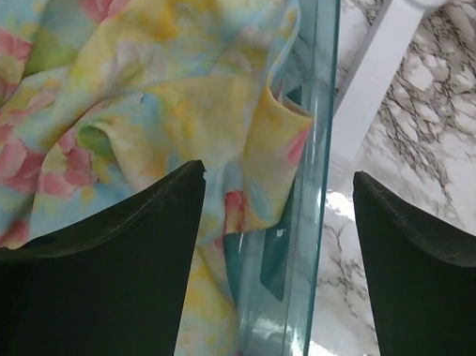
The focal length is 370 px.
Would the gripper have to move left or right to meet the teal bin seen at (324,94)?
right
what depth is the teal bin seen at (324,94) at
207 mm
